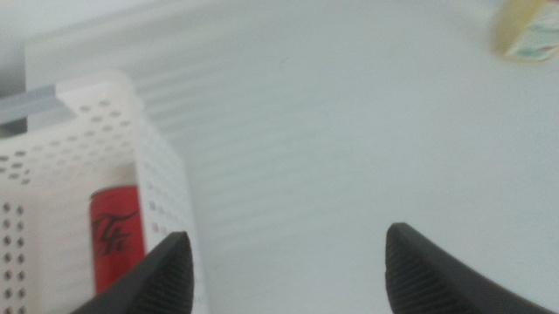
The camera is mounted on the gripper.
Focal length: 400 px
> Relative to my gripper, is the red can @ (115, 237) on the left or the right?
Left.
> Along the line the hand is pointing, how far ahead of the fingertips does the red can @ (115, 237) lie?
Around 0.176 m.
